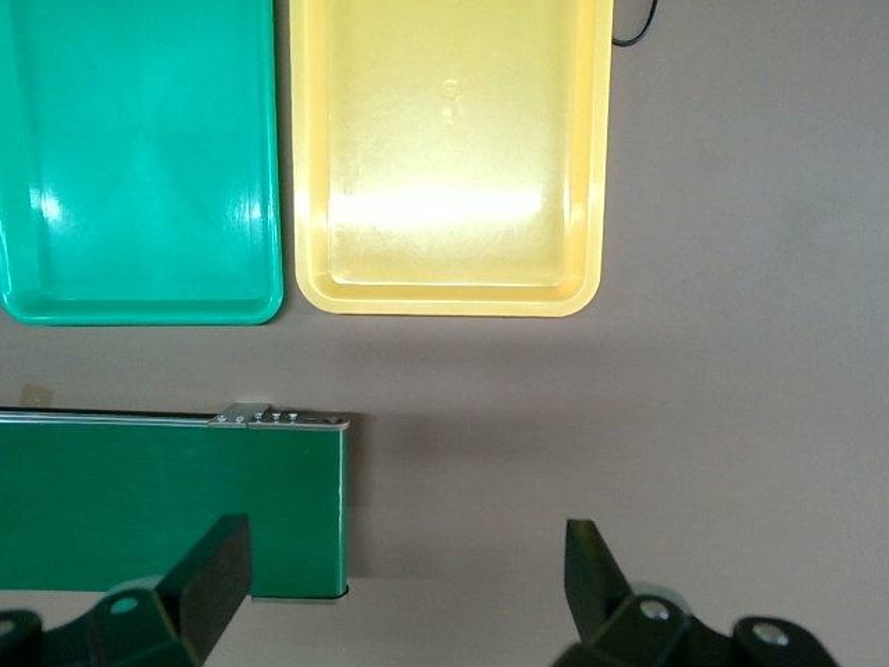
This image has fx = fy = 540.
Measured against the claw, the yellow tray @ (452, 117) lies right.
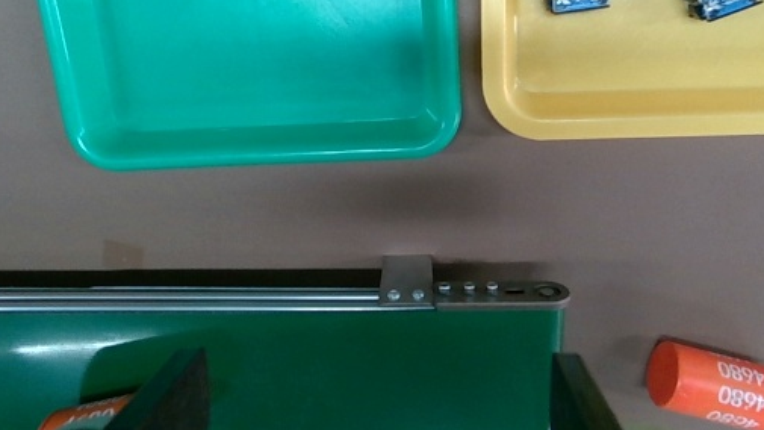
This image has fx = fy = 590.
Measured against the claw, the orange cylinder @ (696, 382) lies right.
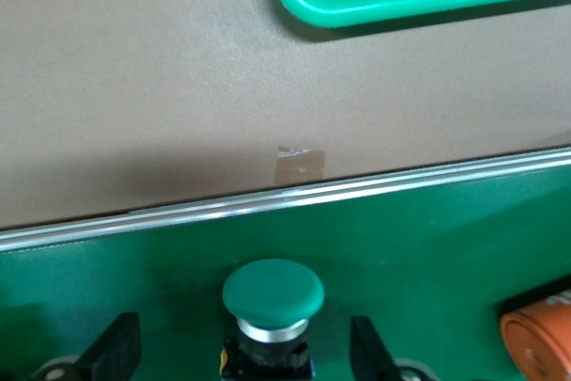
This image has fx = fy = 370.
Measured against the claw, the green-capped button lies right.
